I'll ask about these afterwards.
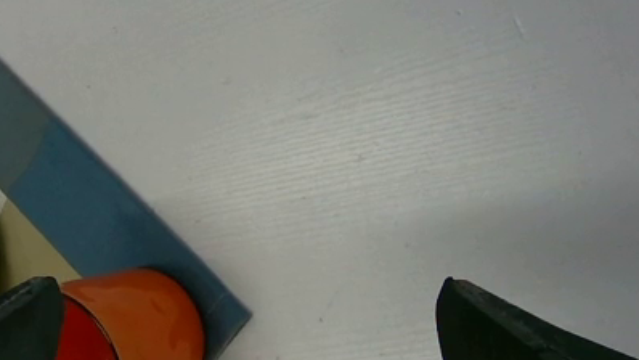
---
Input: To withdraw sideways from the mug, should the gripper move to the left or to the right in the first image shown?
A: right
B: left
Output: A
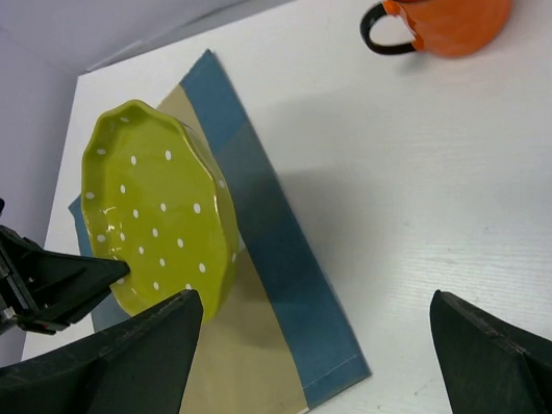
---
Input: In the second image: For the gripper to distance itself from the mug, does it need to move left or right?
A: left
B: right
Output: A
